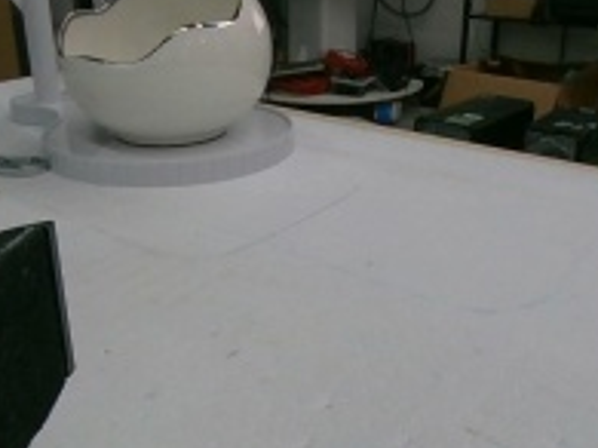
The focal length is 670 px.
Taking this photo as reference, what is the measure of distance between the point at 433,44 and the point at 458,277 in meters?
2.816

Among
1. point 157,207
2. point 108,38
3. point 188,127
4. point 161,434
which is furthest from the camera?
point 108,38

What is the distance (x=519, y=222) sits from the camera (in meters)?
0.323

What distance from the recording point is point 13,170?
41.7 centimetres

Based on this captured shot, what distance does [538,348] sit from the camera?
0.223 metres

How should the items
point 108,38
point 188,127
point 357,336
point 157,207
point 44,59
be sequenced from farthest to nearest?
1. point 44,59
2. point 108,38
3. point 188,127
4. point 157,207
5. point 357,336

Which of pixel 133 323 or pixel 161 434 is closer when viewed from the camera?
pixel 161 434

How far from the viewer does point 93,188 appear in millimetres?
387

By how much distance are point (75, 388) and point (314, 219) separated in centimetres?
15.4

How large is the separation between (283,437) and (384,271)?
0.354 ft

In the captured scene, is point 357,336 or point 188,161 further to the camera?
point 188,161

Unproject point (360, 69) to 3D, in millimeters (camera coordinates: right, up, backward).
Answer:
(192, 484, -2078)

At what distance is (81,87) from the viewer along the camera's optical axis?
389 mm

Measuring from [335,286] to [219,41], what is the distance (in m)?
0.175

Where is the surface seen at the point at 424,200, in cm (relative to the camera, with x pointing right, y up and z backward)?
(6.7, 1.2, -35.2)

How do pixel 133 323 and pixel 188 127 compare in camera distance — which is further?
pixel 188 127

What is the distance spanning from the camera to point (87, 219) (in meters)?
0.345

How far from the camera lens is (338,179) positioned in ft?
1.271

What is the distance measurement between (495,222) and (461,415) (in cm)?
15.0

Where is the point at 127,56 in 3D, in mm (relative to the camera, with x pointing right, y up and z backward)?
(-118, 115, -460)

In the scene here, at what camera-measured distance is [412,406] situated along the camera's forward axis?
7.80 inches

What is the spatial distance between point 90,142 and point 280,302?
23.0cm

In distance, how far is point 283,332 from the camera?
0.239 metres
